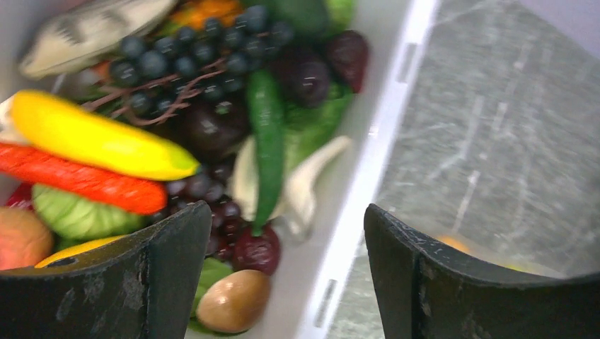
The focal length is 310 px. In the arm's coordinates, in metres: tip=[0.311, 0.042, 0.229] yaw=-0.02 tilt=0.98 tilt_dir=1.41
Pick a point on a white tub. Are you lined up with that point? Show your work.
White tub: at (393, 21)
Spot straight below the gripper: (262, 201)
Error right in the image ≈ 0.113 m
Error up in the image ≈ 0.167 m
Image right, in the arm's axes = (cos(yaw), sin(yaw)) = (cos(-0.02), sin(-0.02)) = (1.000, -0.020)
Image up, in the arm's axes = (-sin(yaw), cos(yaw)) = (0.020, 1.000)
Move = error right × image right + error up × image up = 0.113 × (1.000, -0.020) + 0.167 × (0.020, 1.000) = (0.116, 0.165) m
New position = tip + move = (0.311, 0.042) + (0.116, 0.165) = (0.427, 0.207) m
Distance to move = √(0.116² + 0.165²) = 0.202 m
Lined up (within 0.02 m)? 0.202 ≥ 0.02, so no
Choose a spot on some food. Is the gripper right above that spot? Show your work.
Food: at (27, 164)
Spot straight below the gripper: (262, 201)
Error right in the image ≈ -0.173 m
Error up in the image ≈ 0.027 m
Image right, in the arm's axes = (cos(yaw), sin(yaw)) = (cos(-0.02), sin(-0.02)) = (1.000, -0.020)
Image up, in the arm's axes = (-sin(yaw), cos(yaw)) = (0.020, 1.000)
Move = error right × image right + error up × image up = -0.173 × (1.000, -0.020) + 0.027 × (0.020, 1.000) = (-0.172, 0.030) m
New position = tip + move = (0.311, 0.042) + (-0.172, 0.030) = (0.139, 0.072) m
Distance to move = √((-0.172)² + 0.030²) = 0.175 m
Lined up (within 0.02 m)? 0.175 ≥ 0.02, so no
